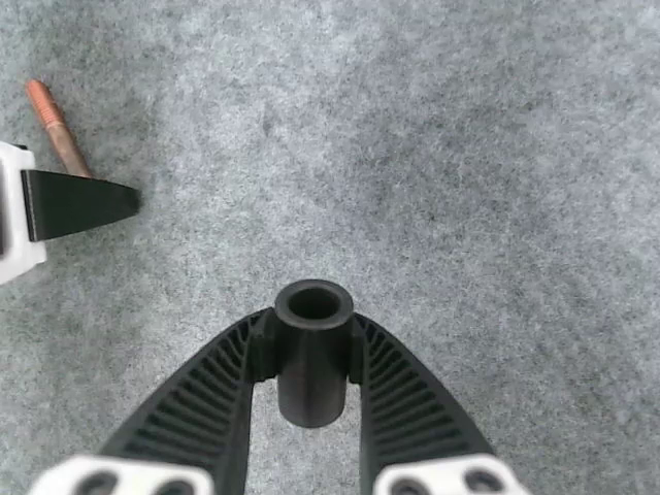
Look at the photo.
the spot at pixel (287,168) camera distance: 20.5 cm
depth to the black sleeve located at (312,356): 11.5 cm
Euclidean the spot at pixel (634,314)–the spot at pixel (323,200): 12.9 cm
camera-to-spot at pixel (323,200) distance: 20.1 cm
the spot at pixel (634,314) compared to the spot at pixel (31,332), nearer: the spot at pixel (634,314)
